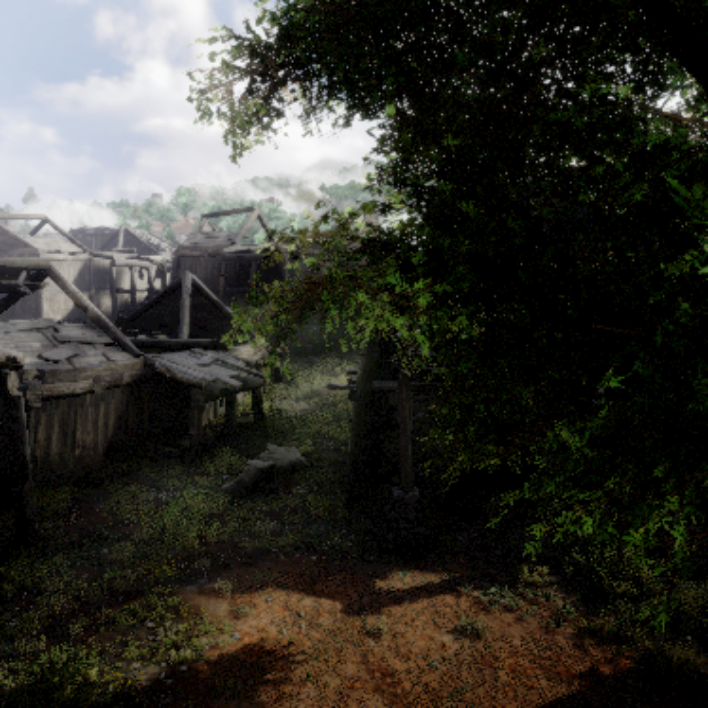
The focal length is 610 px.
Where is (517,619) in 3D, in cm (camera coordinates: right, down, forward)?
(274, 450, 1152)

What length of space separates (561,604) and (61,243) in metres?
44.0

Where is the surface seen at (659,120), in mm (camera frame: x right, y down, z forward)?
(2088, -1632, 4229)

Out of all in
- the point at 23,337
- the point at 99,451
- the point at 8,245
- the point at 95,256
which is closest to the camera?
the point at 23,337

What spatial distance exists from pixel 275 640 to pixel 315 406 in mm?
16702

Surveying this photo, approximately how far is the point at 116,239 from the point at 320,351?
30.3 m

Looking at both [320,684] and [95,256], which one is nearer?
[320,684]

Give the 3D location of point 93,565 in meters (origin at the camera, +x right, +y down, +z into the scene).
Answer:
(-5.44, 4.30, 12.72)

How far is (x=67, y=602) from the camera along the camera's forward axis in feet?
37.3

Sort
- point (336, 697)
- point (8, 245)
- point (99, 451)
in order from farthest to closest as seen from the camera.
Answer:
point (8, 245) → point (99, 451) → point (336, 697)

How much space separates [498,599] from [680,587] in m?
3.32

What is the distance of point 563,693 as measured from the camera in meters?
9.69

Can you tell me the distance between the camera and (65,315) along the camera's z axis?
1709 inches

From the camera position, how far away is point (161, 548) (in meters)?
13.4

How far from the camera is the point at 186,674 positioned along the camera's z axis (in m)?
9.67

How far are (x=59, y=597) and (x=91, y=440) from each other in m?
7.47

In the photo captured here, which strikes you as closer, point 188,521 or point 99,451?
point 188,521

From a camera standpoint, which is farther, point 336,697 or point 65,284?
point 65,284

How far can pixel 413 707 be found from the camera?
9.31m

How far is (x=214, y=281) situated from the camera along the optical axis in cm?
4316

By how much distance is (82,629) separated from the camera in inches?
414

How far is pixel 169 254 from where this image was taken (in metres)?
73.3

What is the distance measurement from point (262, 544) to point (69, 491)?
6283 mm
